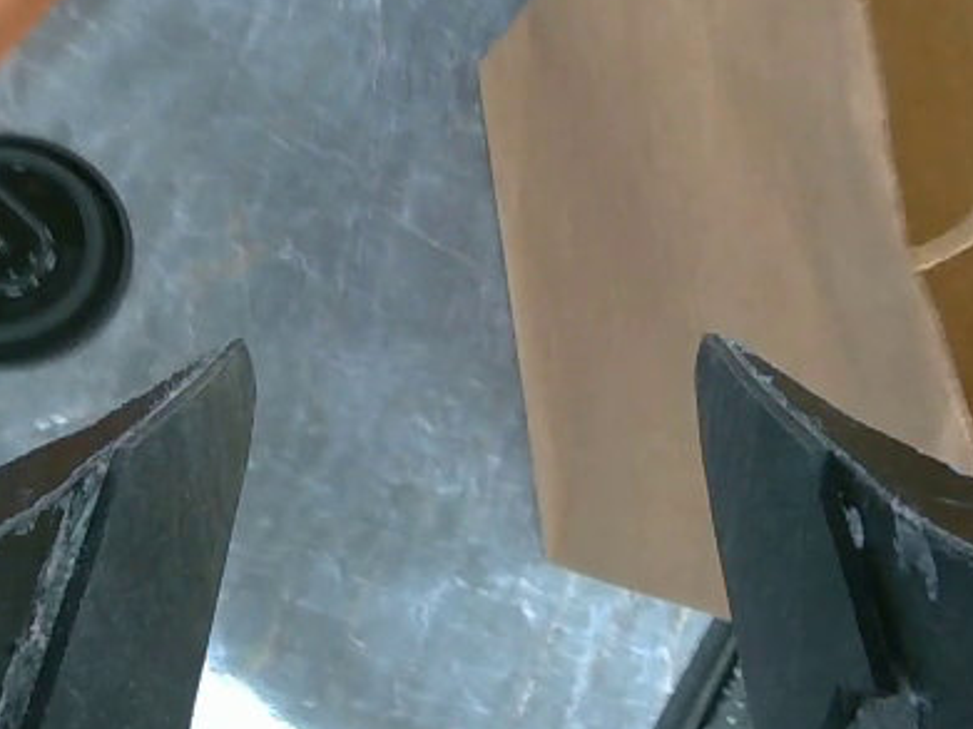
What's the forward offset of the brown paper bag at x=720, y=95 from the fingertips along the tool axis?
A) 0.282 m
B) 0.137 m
B
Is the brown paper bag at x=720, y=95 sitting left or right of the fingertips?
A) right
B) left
A
